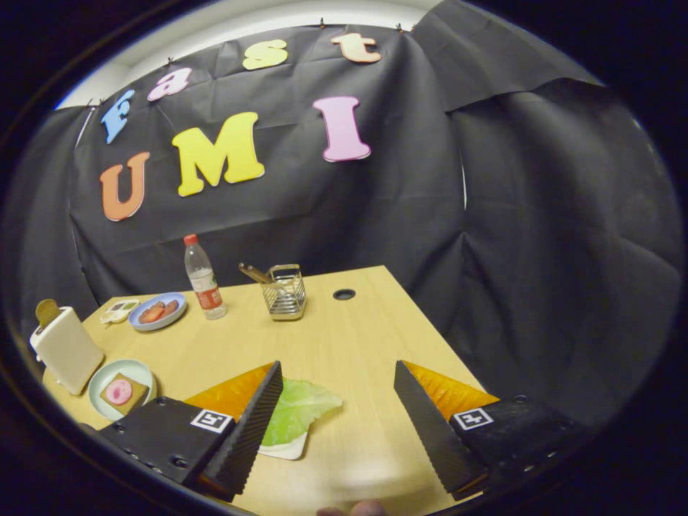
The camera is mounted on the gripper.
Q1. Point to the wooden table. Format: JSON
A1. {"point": [347, 335]}

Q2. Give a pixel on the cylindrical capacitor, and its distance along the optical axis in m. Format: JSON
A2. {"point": null, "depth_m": null}

